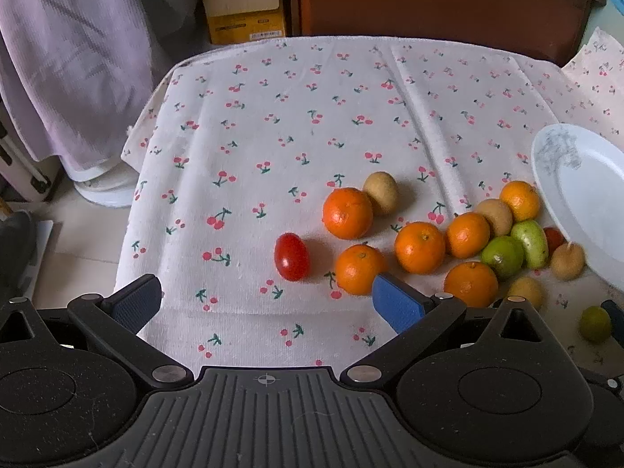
The green fruit at (503, 253) lies, in relation to the cardboard box at (243, 3), on the right side of it in the image.
Taking the small red tomato at (293, 265) as reference, the green fruit at (503, 253) appears on the right side in the photo.
depth from camera, the cardboard box at (243, 3) vs the green fruit at (503, 253): farther
Vertical direction in the photo, the small red tomato at (293, 265) to the cardboard box at (243, 3): up.
The cardboard box at (243, 3) is the target; the vertical direction the green fruit at (503, 253) needs to travel in the image is up.
